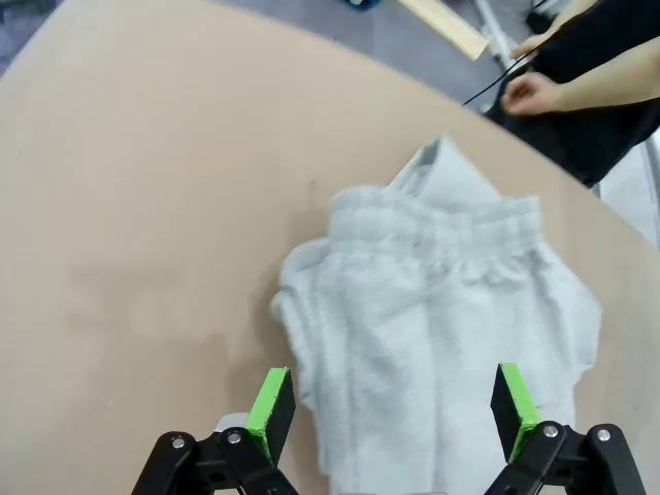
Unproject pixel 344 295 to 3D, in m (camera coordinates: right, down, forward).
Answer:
(0.010, 0.026, 0.229)

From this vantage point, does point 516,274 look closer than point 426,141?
Yes

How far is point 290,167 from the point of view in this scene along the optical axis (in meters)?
0.295

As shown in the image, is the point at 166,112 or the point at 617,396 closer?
the point at 166,112

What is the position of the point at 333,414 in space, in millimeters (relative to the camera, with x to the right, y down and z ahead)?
(2, 98, 211)

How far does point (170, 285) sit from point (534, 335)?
11.26 inches

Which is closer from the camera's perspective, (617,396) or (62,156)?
(62,156)

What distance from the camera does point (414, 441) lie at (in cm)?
21.1

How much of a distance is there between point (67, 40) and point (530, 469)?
0.432 metres

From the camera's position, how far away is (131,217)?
244 millimetres

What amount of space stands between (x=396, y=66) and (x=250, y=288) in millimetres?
1624

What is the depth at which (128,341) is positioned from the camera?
0.225 m

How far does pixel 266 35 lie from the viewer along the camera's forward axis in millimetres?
320

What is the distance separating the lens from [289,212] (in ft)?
0.938

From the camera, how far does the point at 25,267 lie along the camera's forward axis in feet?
0.680

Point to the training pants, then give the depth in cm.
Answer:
[433, 310], 24.8 cm

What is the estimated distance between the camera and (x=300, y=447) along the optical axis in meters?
0.247

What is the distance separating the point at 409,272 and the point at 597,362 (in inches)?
13.51
